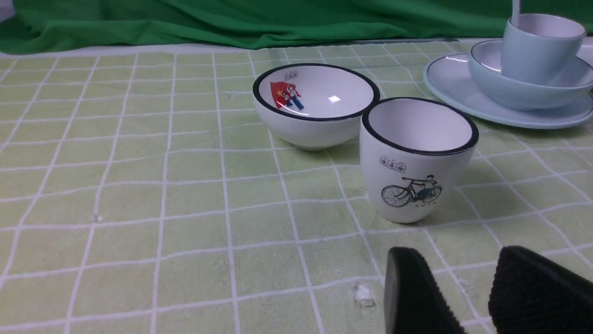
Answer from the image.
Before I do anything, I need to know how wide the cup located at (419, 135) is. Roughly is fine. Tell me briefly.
The cup located at (419, 135): about 7 cm.
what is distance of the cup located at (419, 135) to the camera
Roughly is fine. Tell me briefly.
Around 32 cm.
